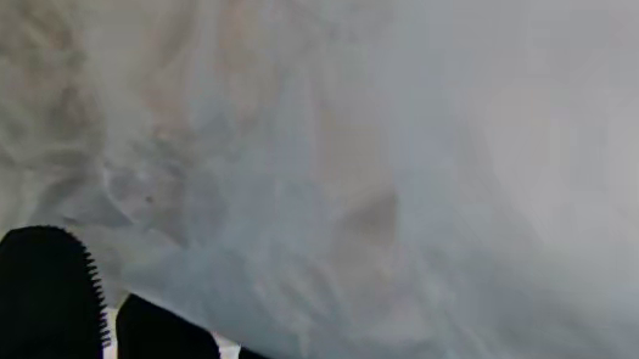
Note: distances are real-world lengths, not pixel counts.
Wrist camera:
How far is it from the point at [62, 323] over to the point at [471, 217]?
roughly 0.070 m
Is the point at [31, 134] nearer than 0.22 m to the camera or not? (Y/N)
Y
Which object has the greater depth, the point at [465, 39] or the point at [156, 172]?
the point at [156, 172]
Depth of the point at [418, 192] from the viewer?
roughly 0.115 m
The point at [418, 192] is how far from the point at [156, 172]?
roughly 0.048 m
